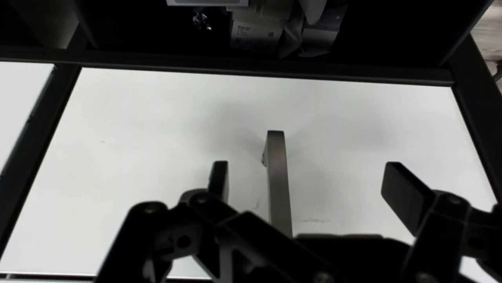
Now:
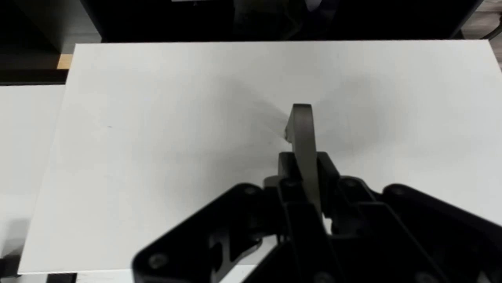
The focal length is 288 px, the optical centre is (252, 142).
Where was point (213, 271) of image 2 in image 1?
on the gripper
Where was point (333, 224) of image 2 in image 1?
moved
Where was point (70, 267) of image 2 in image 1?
out of view
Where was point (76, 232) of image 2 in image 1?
out of view
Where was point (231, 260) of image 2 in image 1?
on the gripper
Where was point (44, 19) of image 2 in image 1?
[42, 26]
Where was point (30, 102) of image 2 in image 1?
out of view
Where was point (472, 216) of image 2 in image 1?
on the gripper
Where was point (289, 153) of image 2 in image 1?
moved
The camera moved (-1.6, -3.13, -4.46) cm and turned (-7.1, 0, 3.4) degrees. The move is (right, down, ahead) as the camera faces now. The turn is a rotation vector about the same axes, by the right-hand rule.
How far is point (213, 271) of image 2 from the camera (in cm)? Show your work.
Same point in image 1: it moves with the camera, so can't triangulate
Depth by eye ≈ 9.1 cm
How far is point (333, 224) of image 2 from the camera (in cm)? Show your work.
Same point in image 1: it moved, so can't triangulate
Depth by eye ≈ 13.5 cm
